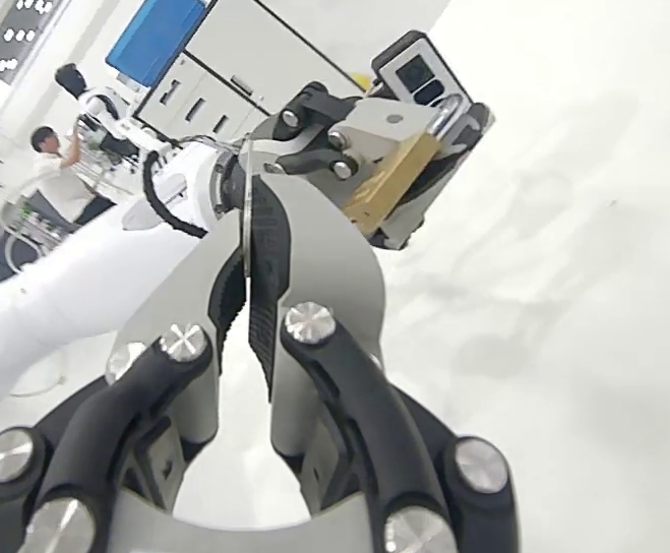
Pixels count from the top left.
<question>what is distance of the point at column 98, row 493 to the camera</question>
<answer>Depth: 7.2 cm.</answer>
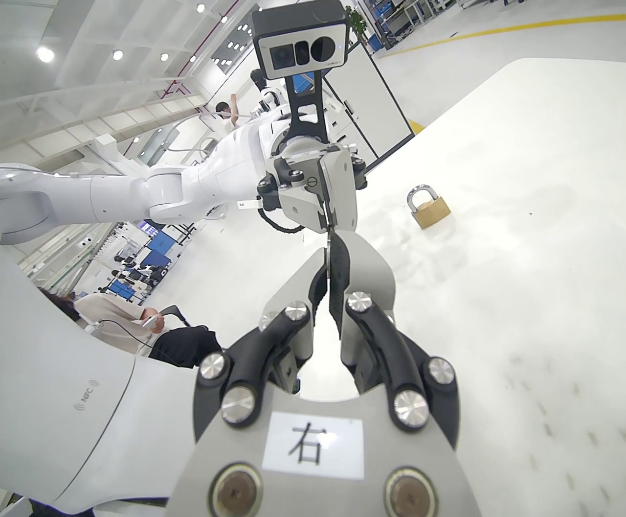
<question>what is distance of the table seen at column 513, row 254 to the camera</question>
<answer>Depth: 22.4 cm.</answer>
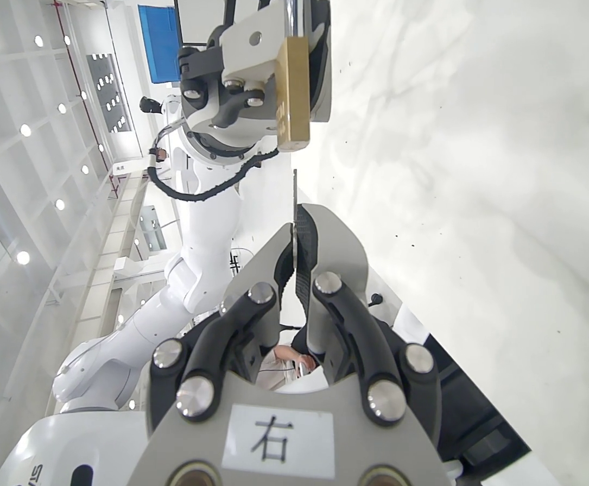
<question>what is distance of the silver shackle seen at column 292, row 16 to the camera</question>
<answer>Depth: 9.9 cm.</answer>
